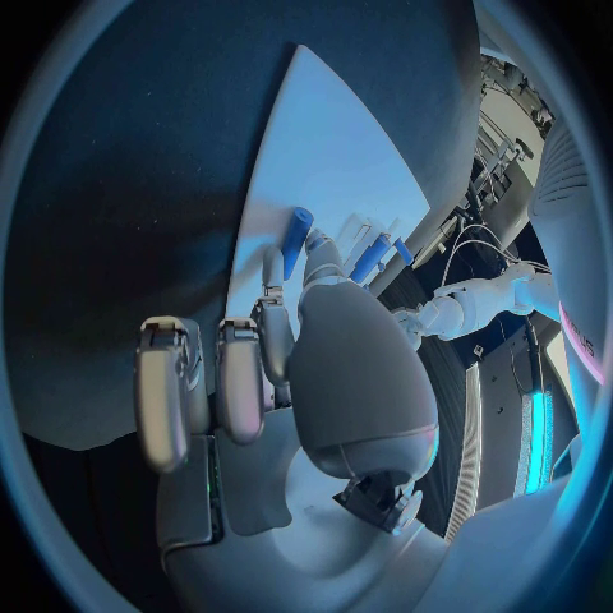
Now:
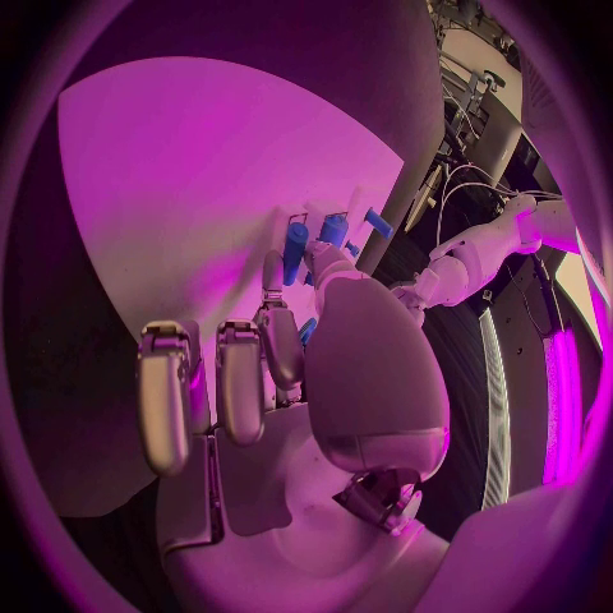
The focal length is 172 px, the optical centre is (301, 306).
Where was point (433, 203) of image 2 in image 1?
[443, 249]
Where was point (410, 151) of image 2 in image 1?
[436, 200]
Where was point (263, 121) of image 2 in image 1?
[371, 157]
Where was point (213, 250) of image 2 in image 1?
[314, 224]
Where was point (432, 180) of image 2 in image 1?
[446, 228]
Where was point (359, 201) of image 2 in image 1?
[395, 229]
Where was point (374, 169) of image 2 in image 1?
[410, 208]
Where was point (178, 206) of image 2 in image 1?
[315, 182]
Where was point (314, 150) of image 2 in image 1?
[385, 184]
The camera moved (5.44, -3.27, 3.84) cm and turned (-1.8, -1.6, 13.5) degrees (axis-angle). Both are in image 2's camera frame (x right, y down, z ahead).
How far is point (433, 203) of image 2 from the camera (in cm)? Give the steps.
Same point in image 1: (443, 249)
Lens distortion: too large to triangulate
Depth ≈ 135.8 cm
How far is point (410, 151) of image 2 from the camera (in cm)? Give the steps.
Same point in image 1: (436, 200)
Lens distortion: too large to triangulate
Depth ≈ 24.0 cm
